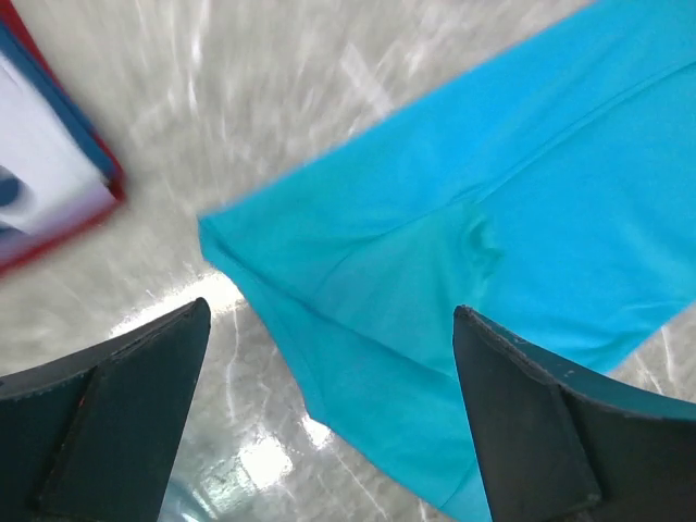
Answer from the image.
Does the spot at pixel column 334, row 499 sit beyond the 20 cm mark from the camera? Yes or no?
yes

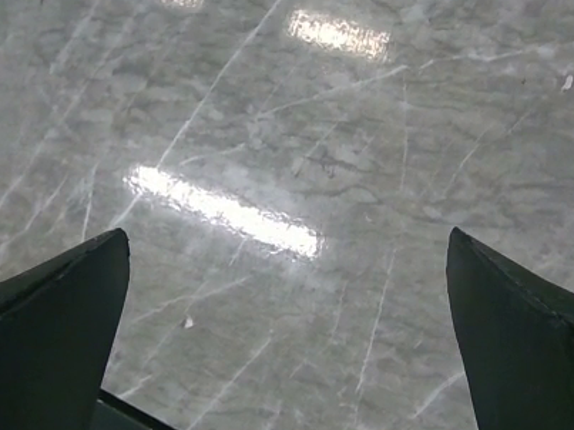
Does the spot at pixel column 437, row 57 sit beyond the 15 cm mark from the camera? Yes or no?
yes

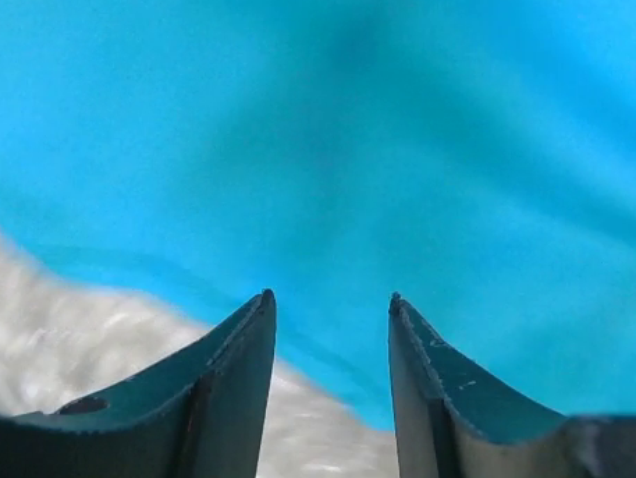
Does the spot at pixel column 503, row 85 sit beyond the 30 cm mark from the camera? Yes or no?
no

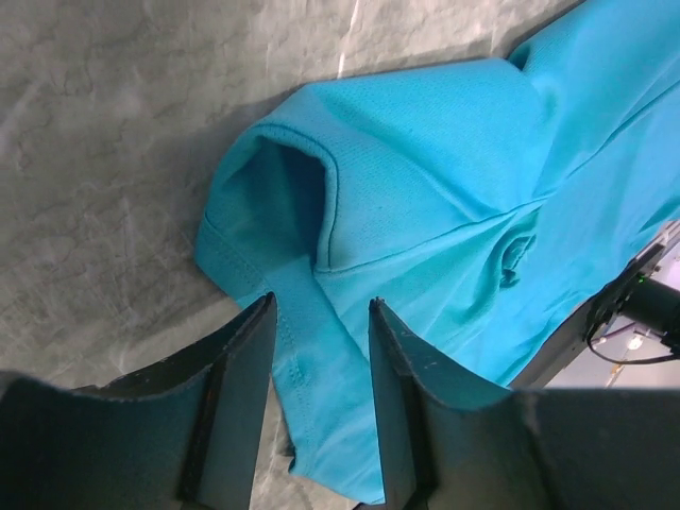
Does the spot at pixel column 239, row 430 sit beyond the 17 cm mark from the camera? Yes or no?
no

